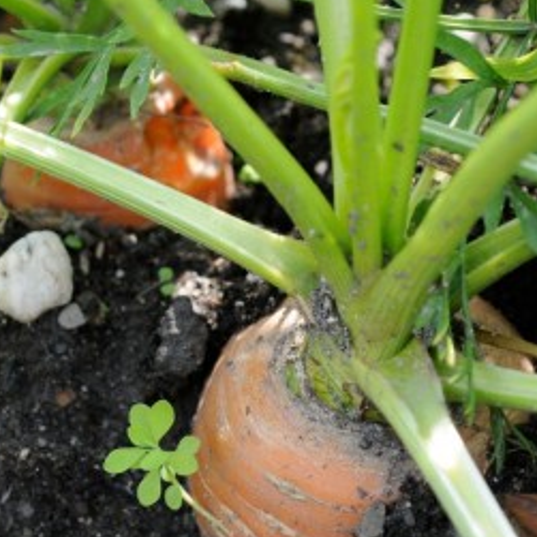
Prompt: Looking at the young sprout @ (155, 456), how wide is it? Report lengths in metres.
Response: 0.015 m

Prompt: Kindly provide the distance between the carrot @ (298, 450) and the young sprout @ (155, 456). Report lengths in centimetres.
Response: 2.2 cm

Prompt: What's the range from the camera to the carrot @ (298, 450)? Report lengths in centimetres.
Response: 32.3 cm

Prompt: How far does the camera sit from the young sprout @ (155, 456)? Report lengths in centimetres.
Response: 32.3 cm

